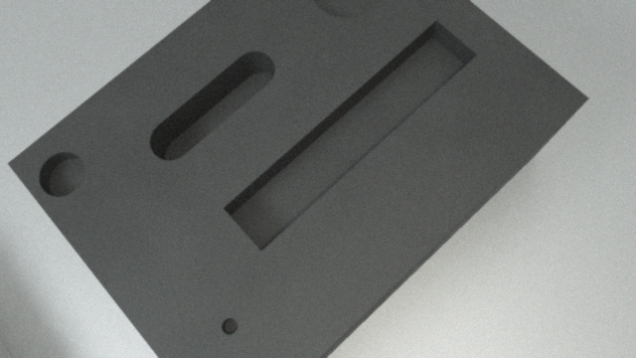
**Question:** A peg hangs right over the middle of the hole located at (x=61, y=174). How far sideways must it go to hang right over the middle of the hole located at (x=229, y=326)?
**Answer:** 0.10 metres

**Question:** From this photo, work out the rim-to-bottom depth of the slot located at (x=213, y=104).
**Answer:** 0.02 metres

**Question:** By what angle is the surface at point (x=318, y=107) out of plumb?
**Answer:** 90°

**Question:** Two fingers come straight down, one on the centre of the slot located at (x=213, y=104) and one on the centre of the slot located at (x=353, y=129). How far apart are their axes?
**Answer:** 0.06 metres

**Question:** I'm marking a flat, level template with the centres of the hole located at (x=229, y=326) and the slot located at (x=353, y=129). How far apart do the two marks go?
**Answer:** 0.09 metres

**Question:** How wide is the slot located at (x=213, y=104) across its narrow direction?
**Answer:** 0.02 metres

